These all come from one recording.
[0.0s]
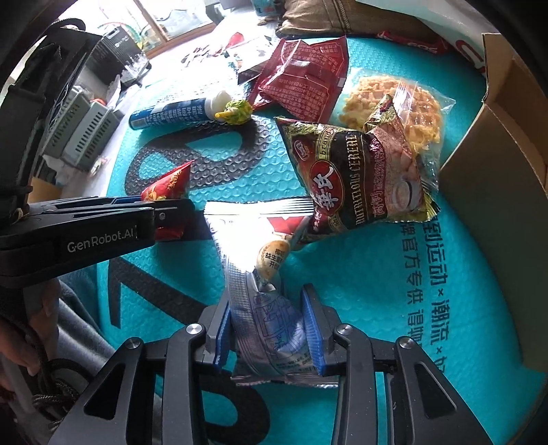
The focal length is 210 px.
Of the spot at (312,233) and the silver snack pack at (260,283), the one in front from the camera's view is the silver snack pack at (260,283).
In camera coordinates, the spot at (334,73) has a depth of 0.117 m.
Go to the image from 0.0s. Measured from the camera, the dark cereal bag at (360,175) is 0.093 m away.
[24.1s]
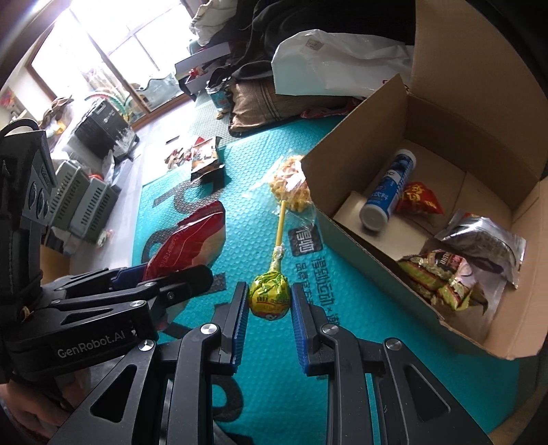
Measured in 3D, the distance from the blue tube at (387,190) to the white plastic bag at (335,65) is 0.218 m.
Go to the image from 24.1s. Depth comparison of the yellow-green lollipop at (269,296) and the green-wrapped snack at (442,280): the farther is the green-wrapped snack.
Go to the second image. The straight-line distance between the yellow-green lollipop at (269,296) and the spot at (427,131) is 0.318 m.
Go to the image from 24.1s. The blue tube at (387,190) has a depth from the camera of 0.178 m.
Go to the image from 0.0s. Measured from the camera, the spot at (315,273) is 0.127 m away.
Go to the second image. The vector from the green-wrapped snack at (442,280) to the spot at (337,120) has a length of 0.316 m.
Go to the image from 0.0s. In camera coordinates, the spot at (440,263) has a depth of 0.107 m.
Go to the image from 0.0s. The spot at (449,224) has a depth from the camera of 0.112 m.
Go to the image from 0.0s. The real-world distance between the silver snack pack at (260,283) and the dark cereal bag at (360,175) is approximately 0.070 m.
